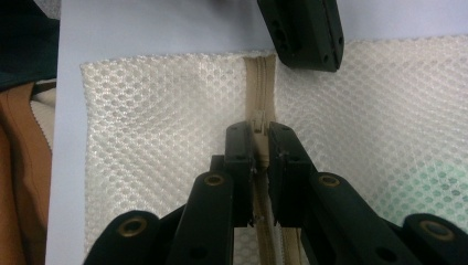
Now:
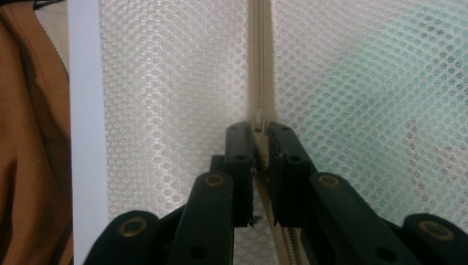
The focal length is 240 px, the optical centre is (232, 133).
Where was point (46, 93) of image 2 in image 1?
[34, 192]
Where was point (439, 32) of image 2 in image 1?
[456, 194]
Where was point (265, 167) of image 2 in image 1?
on the gripper
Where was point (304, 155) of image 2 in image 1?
on the gripper
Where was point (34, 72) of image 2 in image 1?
[23, 169]
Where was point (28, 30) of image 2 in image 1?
[21, 123]
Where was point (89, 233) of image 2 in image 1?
out of view
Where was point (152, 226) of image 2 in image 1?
on the gripper
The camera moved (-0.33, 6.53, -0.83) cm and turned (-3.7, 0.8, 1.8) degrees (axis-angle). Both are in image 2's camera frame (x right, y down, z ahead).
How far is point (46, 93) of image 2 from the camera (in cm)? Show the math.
In image 1: (34, 192)
Lens distortion: small
Without the rotation = (34, 192) rotated by (3.7, -0.8, -1.8) degrees = (33, 183)
Disparity in y = 183 - 93 = 90 px
Pixels from centre = 183 - 133 = 50 px
Depth = (focal length * move down - pixels from centre * move ahead) / disparity = (240 * 6.53 - 50 * (-0.83)) / 90 = (1567.2 - (-41.5)) / 90 = 1608.7 / 90 = 17.9 cm
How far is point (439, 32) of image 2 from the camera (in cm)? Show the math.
In image 1: (456, 194)
Lens distortion: small
Without the rotation = (456, 194) rotated by (3.7, -0.8, -1.8) degrees = (448, 170)
Disparity in y = 170 - 32 = 138 px
Pixels from centre = 170 - 133 = 37 px
Depth = (focal length * move down - pixels from centre * move ahead) / disparity = (240 * 6.53 - 37 * (-0.83)) / 138 = (1567.2 - (-30.71)) / 138 = 1597.91 / 138 = 11.6 cm
